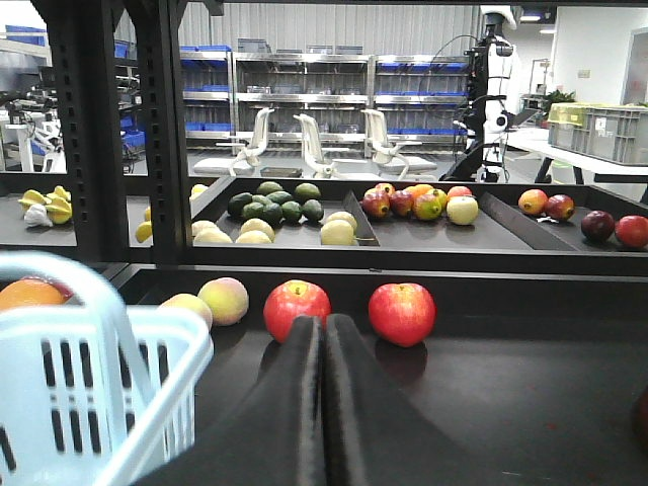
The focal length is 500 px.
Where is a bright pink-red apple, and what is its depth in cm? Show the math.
Position in the image: (401, 308)
Endpoints: (369, 314), (435, 314)
Size in the image = 435 - 369 = 66 px
True size ~ 9.5 cm
Depth = focal length * true size / size in the image = 500 * 9.5 / 66 = 72.0 cm
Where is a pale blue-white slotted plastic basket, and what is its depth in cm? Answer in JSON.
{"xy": [93, 414], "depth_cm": 40.9}
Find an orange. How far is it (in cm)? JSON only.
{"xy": [25, 293], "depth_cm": 70.2}
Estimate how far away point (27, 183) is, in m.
1.631
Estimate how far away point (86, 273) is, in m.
0.325
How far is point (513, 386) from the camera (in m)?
0.641
